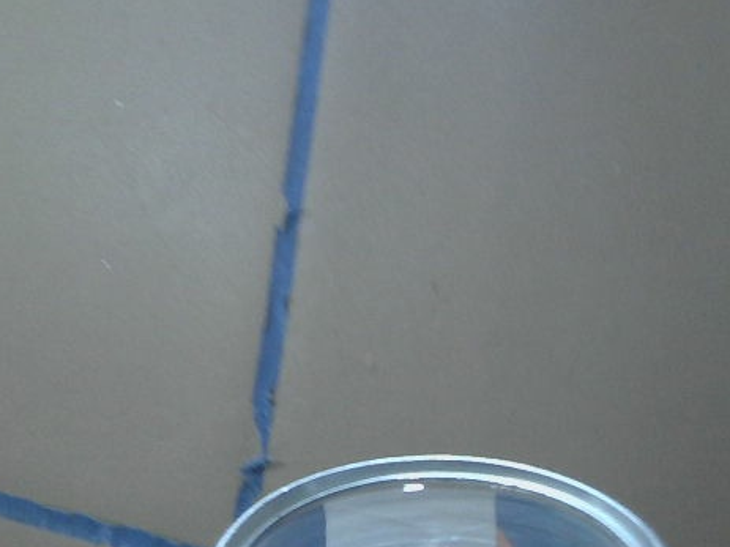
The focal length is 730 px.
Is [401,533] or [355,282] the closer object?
[401,533]

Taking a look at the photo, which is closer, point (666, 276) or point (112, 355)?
point (666, 276)

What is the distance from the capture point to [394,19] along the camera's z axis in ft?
1.046

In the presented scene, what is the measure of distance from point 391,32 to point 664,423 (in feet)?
0.636

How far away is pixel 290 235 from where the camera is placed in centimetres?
31.5

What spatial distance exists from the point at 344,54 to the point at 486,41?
6.2 cm

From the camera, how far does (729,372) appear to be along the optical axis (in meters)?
0.256

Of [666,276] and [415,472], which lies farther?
[666,276]

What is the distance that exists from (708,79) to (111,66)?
254 mm

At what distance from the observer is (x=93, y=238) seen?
0.320m

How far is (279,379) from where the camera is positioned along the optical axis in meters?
0.300

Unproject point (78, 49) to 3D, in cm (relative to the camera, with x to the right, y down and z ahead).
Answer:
(-13.1, -10.2, 33.8)

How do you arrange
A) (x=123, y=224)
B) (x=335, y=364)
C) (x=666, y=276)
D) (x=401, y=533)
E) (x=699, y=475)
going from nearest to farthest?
(x=401, y=533) < (x=699, y=475) < (x=666, y=276) < (x=335, y=364) < (x=123, y=224)

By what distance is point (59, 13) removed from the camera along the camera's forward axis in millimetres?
343

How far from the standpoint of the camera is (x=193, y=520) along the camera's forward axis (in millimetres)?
293

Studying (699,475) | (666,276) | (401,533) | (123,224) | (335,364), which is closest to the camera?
(401,533)

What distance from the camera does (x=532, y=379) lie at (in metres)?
0.278

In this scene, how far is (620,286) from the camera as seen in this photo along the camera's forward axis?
0.277 metres

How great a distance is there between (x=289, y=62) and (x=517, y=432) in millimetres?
179

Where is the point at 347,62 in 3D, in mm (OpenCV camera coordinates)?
(-8, -92, 322)

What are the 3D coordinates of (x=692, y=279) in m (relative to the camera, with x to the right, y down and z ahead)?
(0.121, 0.002, 0.269)

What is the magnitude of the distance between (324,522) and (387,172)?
18.2 centimetres

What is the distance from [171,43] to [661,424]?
0.258 m
